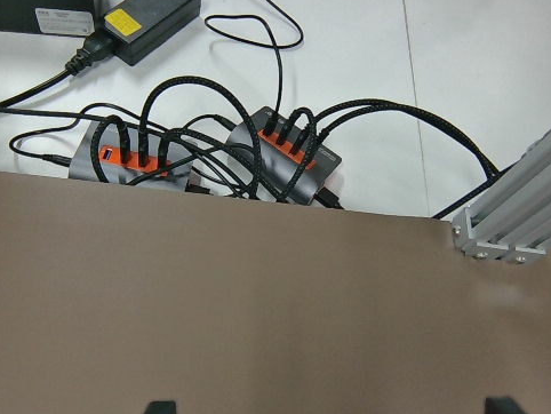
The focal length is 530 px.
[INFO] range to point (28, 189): 36.6 cm
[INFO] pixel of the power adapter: (144, 21)
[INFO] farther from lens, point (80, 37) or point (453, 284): point (80, 37)
